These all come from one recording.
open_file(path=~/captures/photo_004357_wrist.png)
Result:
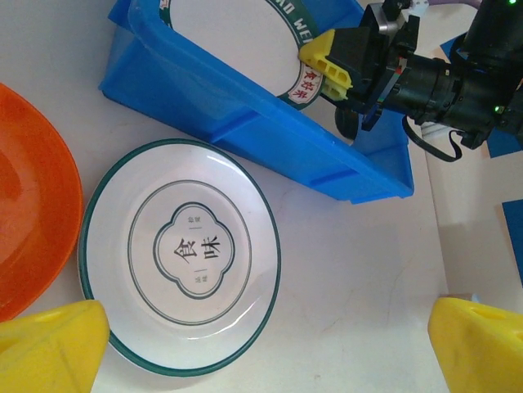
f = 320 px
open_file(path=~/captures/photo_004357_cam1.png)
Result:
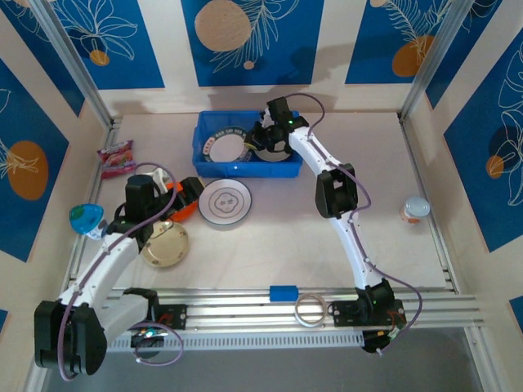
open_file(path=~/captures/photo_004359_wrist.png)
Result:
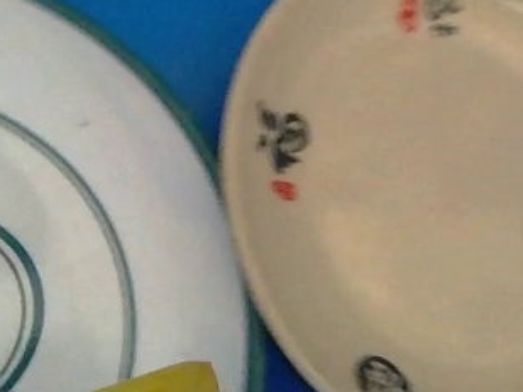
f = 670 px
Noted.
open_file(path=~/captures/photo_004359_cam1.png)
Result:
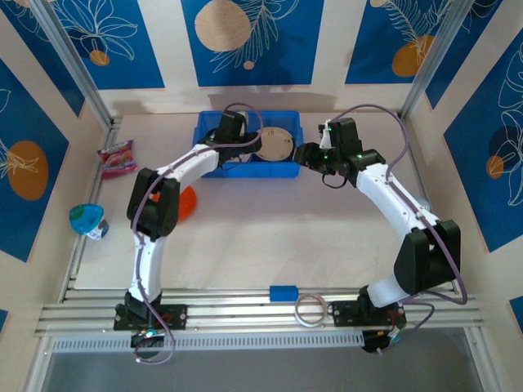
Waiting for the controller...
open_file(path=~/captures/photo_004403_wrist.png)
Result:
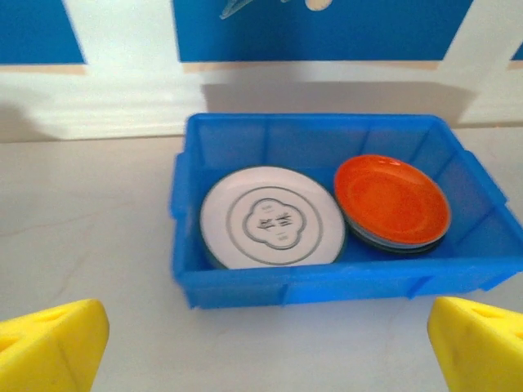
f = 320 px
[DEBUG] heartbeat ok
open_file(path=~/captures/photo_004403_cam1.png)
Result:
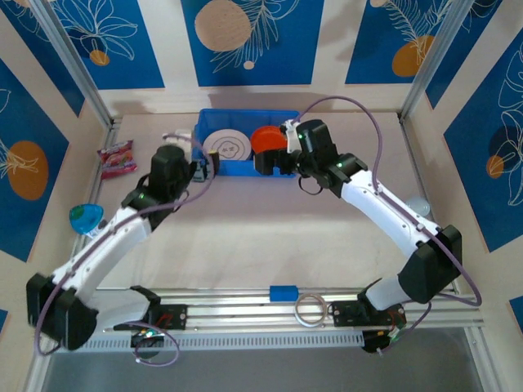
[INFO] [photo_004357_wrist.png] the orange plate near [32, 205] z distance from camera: 18.7 cm
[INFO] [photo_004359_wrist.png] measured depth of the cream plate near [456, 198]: 20.2 cm
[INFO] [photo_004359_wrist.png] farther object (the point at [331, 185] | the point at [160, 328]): the point at [331, 185]
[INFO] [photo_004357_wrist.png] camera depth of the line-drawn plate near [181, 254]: 25.3 cm
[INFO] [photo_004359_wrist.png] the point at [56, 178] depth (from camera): 16.9 cm
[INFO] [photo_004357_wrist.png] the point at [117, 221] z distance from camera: 22.1 cm
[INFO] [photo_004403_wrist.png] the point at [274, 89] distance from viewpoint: 51.3 cm
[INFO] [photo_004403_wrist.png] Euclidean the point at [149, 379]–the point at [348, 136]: 38.3 cm
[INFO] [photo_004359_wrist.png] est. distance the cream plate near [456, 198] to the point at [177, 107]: 9.0 cm
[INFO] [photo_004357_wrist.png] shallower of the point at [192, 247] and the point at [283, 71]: the point at [192, 247]
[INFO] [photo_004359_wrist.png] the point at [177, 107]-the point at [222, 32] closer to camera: the point at [177, 107]
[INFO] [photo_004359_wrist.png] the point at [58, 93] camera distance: 16.9 cm
